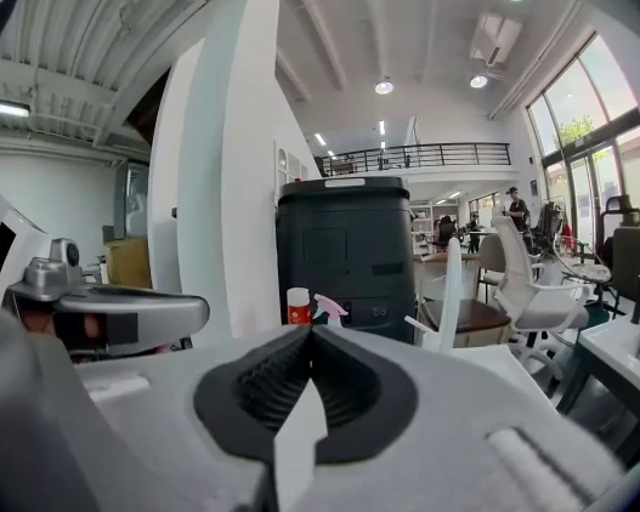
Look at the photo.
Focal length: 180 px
The distance from the surface at (312, 397) to the surface at (415, 182) is 6.63 m.
The distance from the surface at (337, 129) to the surface at (422, 226) is 4.51 m.
The distance from the surface at (346, 119) to the surface at (261, 209) is 6.41 m.
The distance between the lens and the surface at (261, 209) is 0.54 m.
Ranking the surface at (312, 397) and the surface at (435, 313) by depth, the farther comes out as the surface at (435, 313).
Of the surface at (422, 226) and the surface at (346, 119), the one nearer the lens is the surface at (346, 119).
